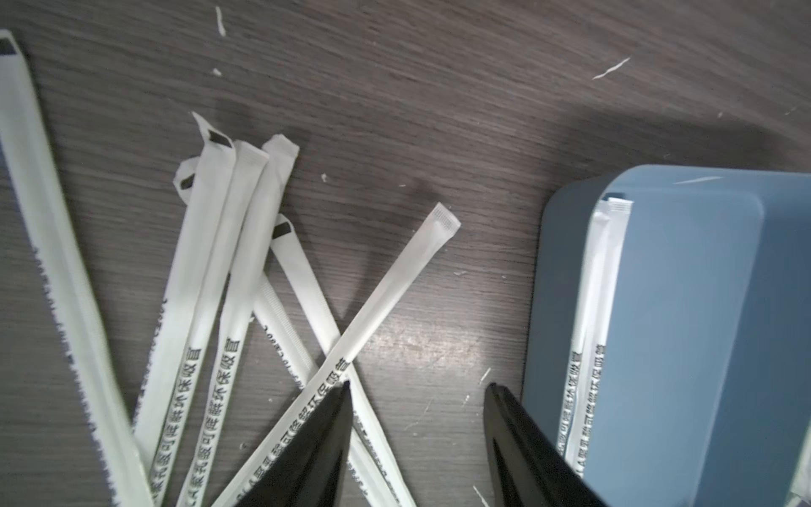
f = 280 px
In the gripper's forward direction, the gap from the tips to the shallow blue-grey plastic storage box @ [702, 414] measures 2.7in.
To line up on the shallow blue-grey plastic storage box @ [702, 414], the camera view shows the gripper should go down.
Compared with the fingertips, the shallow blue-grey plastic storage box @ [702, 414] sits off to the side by 8.4in to the right.
